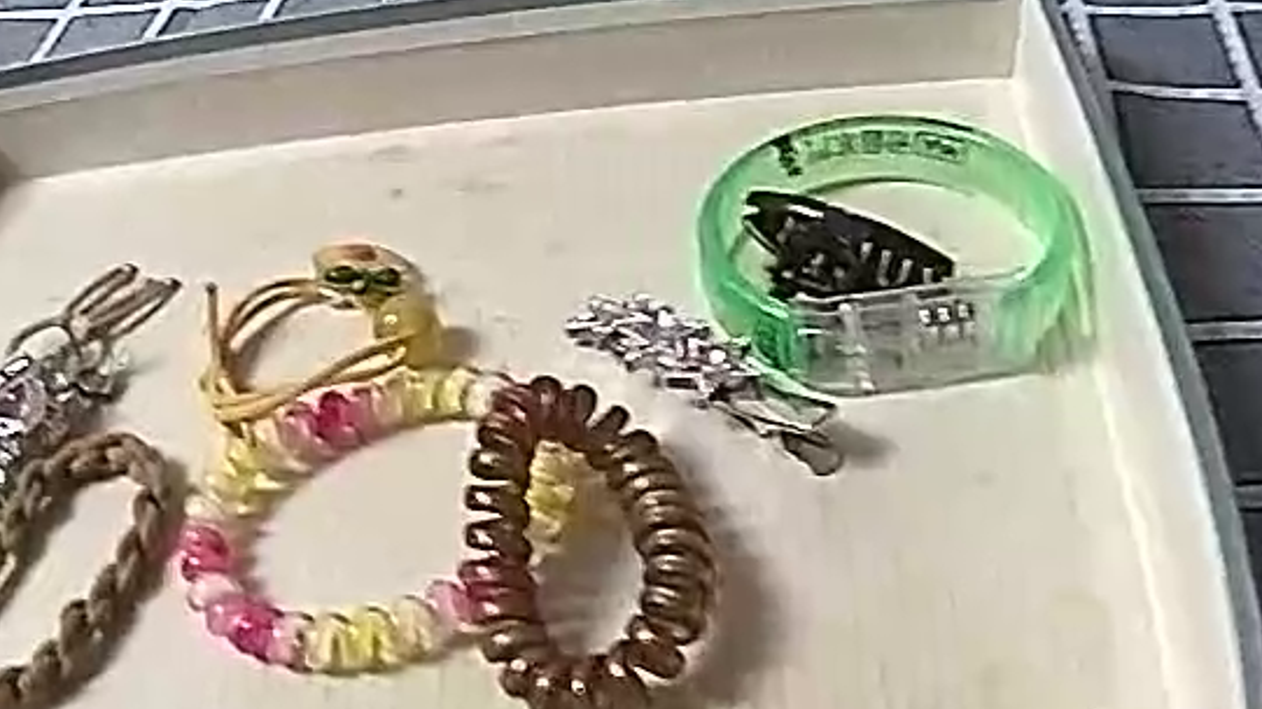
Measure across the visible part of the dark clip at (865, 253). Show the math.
Real size: about 3.7 cm
Opposite edges: (759, 244), (951, 261)
Size in pixels = sqrt((951 - 759)^2 + (261 - 244)^2) = 193 px
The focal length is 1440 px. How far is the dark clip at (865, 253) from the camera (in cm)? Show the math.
Depth = focal length * real size / size in pixels = 1440 * 3.7 / 193 = 27.6 cm
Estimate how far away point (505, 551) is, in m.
0.224
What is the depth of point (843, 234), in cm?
27.0
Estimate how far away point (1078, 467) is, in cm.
24.8
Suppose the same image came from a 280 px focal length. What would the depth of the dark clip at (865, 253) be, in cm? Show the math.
Depth = focal length * real size / size in pixels = 280 * 3.7 / 193 = 5.4 cm
